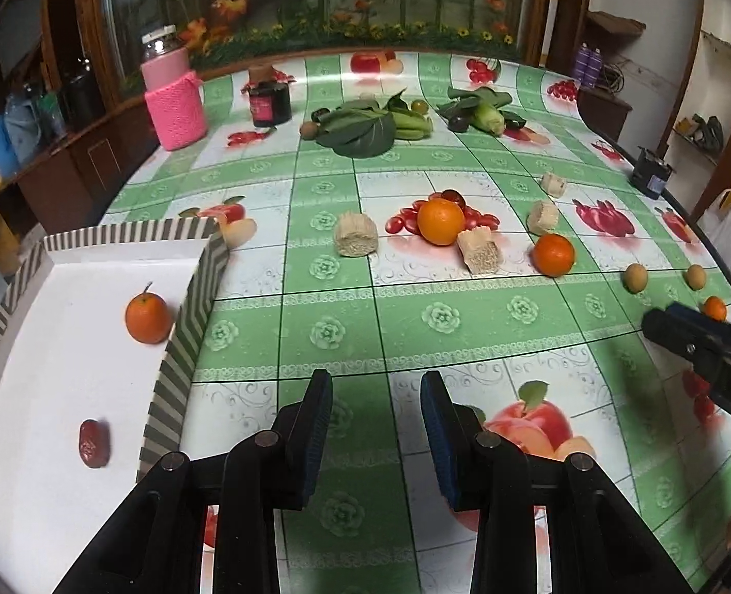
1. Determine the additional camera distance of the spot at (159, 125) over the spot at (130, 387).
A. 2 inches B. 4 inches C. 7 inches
C. 7 inches
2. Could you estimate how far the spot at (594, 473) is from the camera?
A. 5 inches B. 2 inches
B. 2 inches
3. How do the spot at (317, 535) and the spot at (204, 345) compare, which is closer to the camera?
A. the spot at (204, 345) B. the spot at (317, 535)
B. the spot at (317, 535)
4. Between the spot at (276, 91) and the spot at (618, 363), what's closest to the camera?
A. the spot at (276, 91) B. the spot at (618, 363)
B. the spot at (618, 363)
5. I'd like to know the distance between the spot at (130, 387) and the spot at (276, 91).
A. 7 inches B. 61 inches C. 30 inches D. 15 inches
D. 15 inches
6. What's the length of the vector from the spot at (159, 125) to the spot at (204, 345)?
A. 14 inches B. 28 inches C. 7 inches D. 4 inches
A. 14 inches
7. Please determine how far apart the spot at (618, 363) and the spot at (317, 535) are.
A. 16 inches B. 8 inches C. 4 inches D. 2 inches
B. 8 inches
